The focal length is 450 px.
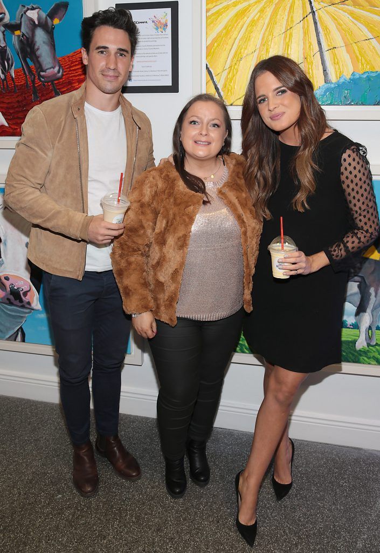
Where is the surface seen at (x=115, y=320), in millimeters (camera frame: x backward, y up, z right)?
(-2143, -207, -353)

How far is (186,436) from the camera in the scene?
2.12 meters

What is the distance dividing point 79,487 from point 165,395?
26.2 inches

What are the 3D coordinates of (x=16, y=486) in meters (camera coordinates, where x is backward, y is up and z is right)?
(-2.21, -1.02, -0.84)

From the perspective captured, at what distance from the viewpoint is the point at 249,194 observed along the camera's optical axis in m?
1.84

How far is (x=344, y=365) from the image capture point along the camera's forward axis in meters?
2.42

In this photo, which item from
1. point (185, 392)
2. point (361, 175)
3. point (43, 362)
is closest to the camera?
point (361, 175)

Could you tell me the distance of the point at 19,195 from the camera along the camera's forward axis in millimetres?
1830

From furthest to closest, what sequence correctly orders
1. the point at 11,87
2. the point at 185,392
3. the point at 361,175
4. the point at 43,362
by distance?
the point at 43,362, the point at 11,87, the point at 185,392, the point at 361,175

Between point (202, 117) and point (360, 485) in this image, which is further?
point (360, 485)

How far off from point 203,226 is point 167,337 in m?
0.48

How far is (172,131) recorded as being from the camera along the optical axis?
2342 millimetres

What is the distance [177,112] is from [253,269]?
97cm

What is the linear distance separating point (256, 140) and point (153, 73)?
0.77 metres

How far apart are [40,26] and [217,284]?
1.63 m

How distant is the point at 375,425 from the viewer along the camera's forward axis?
99.4 inches

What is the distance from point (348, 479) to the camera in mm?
2322

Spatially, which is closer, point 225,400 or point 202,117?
point 202,117

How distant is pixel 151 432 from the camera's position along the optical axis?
8.75 feet

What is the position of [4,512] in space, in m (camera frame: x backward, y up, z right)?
(-2.05, -1.06, -0.84)

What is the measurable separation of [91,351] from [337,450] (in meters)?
1.49

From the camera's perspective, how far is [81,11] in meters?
2.22

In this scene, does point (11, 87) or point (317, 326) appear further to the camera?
point (11, 87)
